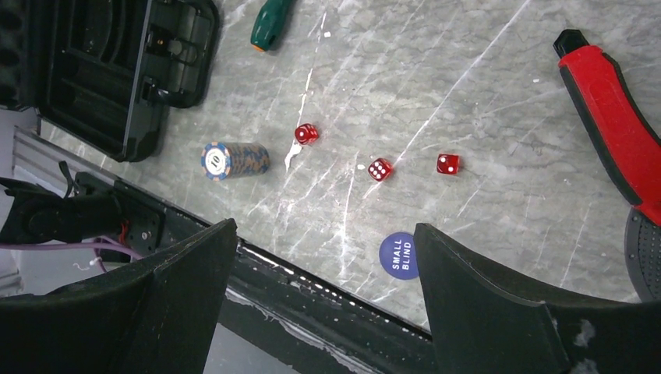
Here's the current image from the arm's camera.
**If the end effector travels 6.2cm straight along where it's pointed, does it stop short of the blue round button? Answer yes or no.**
Yes.

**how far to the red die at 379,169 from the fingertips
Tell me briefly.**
18.6cm away.

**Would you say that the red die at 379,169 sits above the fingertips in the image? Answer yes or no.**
Yes.

